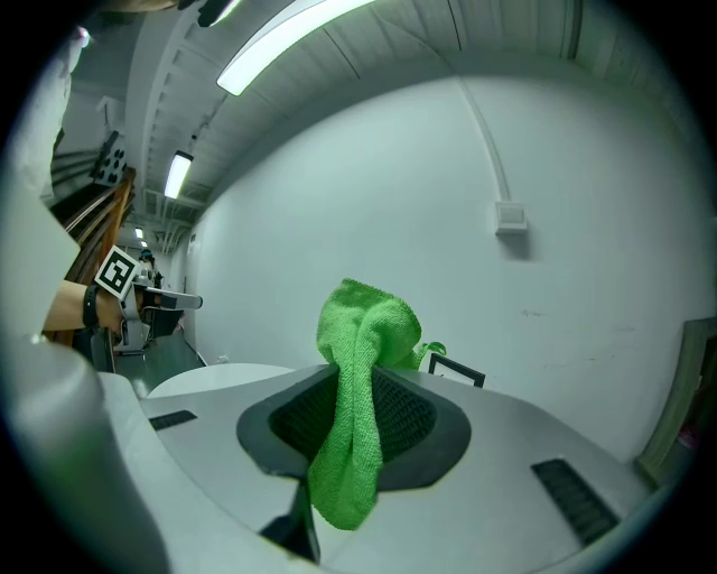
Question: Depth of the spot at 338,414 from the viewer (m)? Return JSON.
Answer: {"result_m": 0.093}

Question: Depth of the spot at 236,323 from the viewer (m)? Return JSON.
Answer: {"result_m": 1.048}

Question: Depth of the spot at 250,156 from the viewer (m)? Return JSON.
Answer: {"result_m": 1.334}

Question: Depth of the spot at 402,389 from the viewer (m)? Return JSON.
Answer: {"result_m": 0.073}

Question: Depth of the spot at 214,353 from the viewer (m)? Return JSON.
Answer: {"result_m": 1.300}

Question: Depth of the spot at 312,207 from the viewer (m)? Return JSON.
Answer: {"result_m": 0.765}

